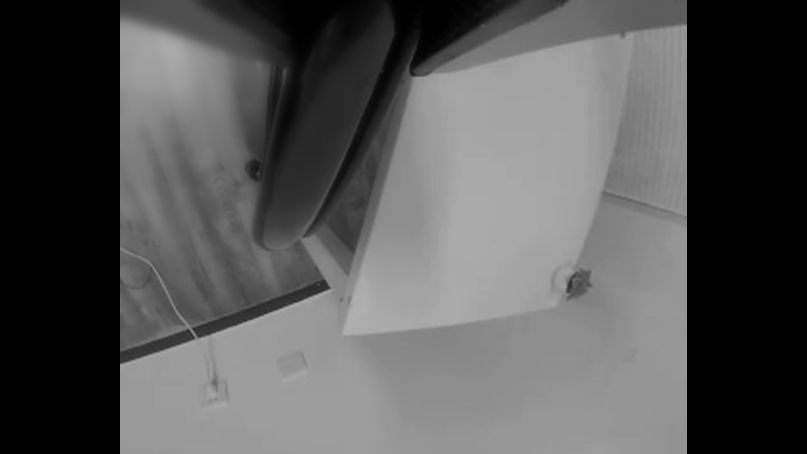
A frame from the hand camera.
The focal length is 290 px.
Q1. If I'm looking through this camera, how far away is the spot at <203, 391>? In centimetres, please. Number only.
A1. 69.1

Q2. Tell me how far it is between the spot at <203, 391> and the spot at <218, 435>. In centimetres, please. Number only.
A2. 17.9

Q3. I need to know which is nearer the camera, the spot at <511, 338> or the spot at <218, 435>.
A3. spot at <218, 435>

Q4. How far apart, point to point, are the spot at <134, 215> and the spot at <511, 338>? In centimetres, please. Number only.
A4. 125.6

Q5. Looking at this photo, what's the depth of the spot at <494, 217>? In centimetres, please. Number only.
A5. 43.4

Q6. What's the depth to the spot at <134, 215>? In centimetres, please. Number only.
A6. 71.6

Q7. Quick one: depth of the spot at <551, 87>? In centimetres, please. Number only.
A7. 41.3

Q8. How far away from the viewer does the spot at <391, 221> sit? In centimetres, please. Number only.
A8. 33.7

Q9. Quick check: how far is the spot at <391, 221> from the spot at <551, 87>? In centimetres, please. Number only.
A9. 34.1

